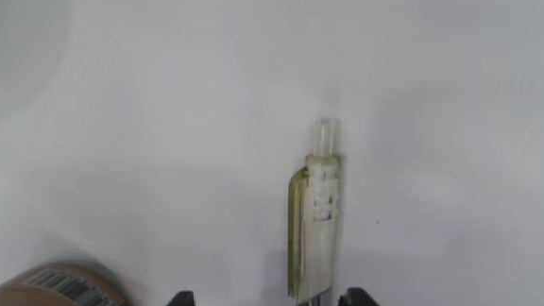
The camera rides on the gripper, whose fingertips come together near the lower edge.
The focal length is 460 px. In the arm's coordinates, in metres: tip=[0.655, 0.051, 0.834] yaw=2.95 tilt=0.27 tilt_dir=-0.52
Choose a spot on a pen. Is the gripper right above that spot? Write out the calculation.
Pen: at (314, 271)
Spot straight below the gripper: (287, 255)
Error right in the image ~ 0.010 m
Error up in the image ~ -0.003 m
Image right, in the arm's axes = (cos(yaw), sin(yaw)) = (cos(2.95), sin(2.95)) = (-0.982, 0.190)
Image up, in the arm's axes = (-sin(yaw), cos(yaw)) = (-0.190, -0.982)
Move = error right * image right + error up * image up = 0.010 * (-0.982, 0.190) + (-0.003) * (-0.190, -0.982) = (-0.009, 0.005) m
New position = tip + move = (0.655, 0.051) + (-0.009, 0.005) = (0.646, 0.056) m
Length of the move = sqrt((-0.009)**2 + 0.005**2) = 0.010 m
Lined up (within 0.02 m)? 0.010 < 0.02, so yes
